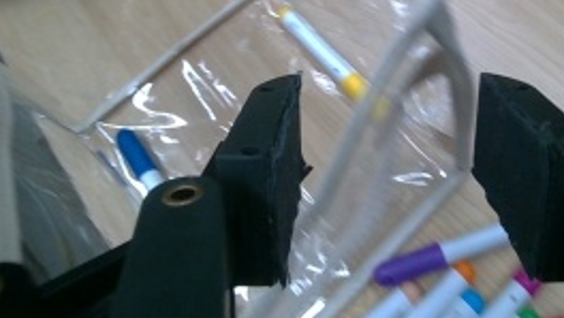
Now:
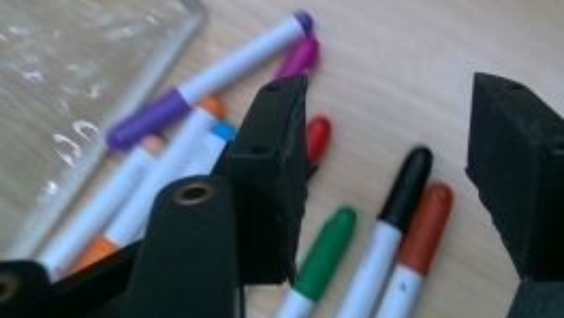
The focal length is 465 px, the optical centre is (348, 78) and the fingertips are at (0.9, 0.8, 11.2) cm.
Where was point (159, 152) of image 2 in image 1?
[416, 301]
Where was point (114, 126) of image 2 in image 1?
[380, 261]
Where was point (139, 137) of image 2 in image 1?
[401, 281]
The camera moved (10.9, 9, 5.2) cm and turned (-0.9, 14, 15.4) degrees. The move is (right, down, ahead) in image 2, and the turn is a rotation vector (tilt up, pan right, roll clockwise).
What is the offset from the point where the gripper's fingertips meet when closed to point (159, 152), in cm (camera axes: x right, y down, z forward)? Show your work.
In image 1: (416, 301)
Lens distortion: small
Without the rotation = (416, 301) rotated by (0.9, -14, -15.4) degrees = (357, 277)
Shift in x = 357 - 159 = 198 px
Pixels from centre = 357 - 348 = 9 px
Depth = (focal length × move right - pixels from centre × move ahead) / shift = (465 × 10.9 - 9 × 5.2) / 198 = (5068.5 - 46.8) / 198 = 5021.7 / 198 = 25.4 cm
Right of the camera = (x - centre x) × depth / focal length = (159 - 348) × 25.4 / 465 = -10.3 cm
Down from the camera = (y - centre y) × depth / focal length = (152 - 78) × 25.4 / 465 = 4.0 cm
From the fingertips = (right, down, depth) - fingertips = (-10.3, 4.0, 25.4) - (0.9, 0.8, 11.2) = (-11.2, 3.2, 14.2) cm
Between the fingers? no
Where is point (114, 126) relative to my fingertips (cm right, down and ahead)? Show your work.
In image 1: (380, 261)
Lens distortion: small
Without the rotation = (380, 261) rotated by (0.9, -14, -15.4) degrees = (314, 253)
Shift in x = 314 - 114 = 200 px
Pixels from centre = 314 - 348 = -34 px
Depth = (focal length × move right - pixels from centre × move ahead) / shift = (465 × 10.9 - (-34) × 5.2) / 200 = (5068.5 - (-176.8)) / 200 = 5245.3 / 200 = 26.2 cm
Right of the camera = (x - centre x) × depth / focal length = (114 - 348) × 26.2 / 465 = -13.2 cm
Down from the camera = (y - centre y) × depth / focal length = (126 - 78) × 26.2 / 465 = 2.7 cm
From the fingertips = (right, down, depth) - fingertips = (-13.2, 2.7, 26.2) - (0.9, 0.8, 11.2) = (-14.1, 1.9, 15.0) cm
Between the fingers? no
